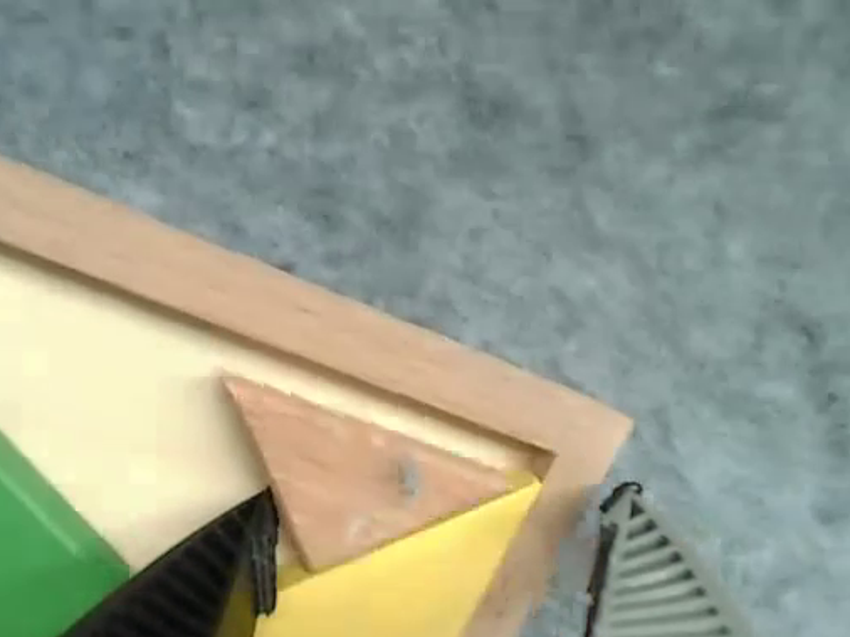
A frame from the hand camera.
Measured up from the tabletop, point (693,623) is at 41 millimeters.
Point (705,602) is 38 millimeters above the tabletop.
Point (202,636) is 30 millimeters above the tabletop.
